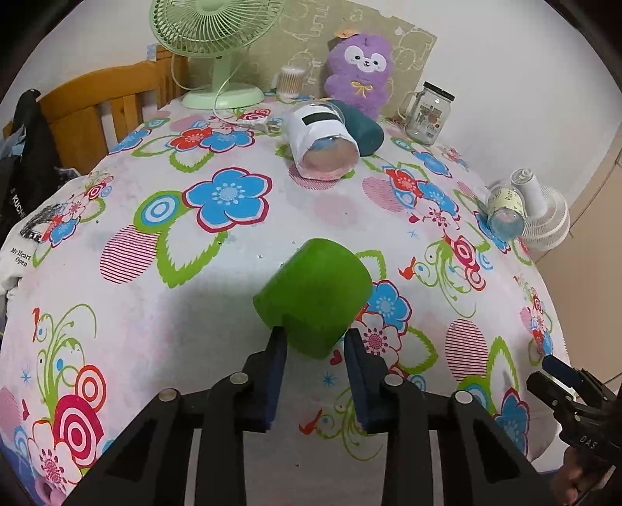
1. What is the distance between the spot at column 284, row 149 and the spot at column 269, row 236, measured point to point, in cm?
approx. 15.3 cm
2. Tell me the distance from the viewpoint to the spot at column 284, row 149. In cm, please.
approx. 27.4 cm
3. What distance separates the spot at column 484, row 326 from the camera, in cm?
approx. 18.3 cm
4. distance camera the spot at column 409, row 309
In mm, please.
approx. 176 mm
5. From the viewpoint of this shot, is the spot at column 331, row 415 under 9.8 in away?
yes
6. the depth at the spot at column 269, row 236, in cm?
approx. 18.8 cm
